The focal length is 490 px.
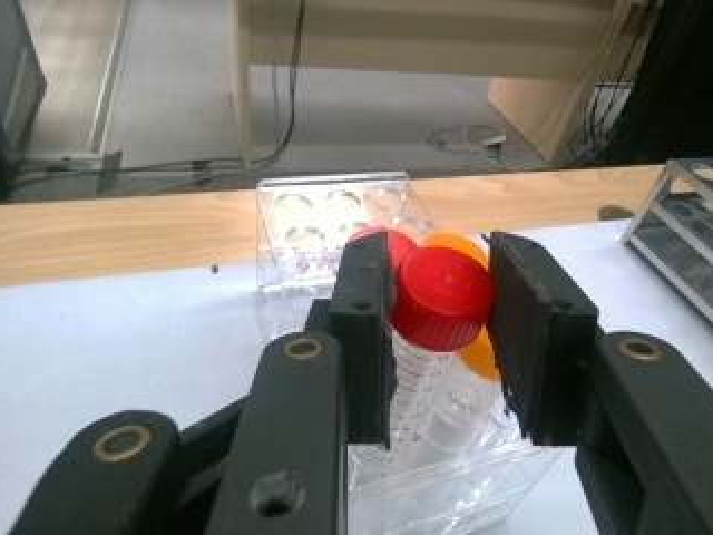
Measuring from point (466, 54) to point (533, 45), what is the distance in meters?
0.230

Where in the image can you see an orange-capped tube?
(469, 246)

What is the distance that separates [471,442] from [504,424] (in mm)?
13

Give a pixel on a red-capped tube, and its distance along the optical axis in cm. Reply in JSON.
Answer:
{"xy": [442, 302], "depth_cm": 9.9}

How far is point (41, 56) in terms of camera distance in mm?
1980

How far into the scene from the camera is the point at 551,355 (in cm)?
7.5

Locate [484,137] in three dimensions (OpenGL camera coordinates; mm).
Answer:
(531, 538, -1964)

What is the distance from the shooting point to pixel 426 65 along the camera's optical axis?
1.497 m

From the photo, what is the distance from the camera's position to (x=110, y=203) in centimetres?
35.1

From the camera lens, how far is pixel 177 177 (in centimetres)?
150.4

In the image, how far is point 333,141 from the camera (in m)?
1.781

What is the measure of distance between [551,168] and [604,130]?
22.2 cm

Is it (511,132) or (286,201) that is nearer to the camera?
(286,201)

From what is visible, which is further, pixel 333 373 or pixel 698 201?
pixel 698 201

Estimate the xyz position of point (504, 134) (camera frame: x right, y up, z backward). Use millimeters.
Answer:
(620, 553, -1980)

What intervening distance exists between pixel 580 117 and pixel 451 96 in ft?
2.281

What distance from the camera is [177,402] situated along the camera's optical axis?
0.739 ft

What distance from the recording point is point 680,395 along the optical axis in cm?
5.8

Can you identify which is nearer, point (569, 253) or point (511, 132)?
point (569, 253)
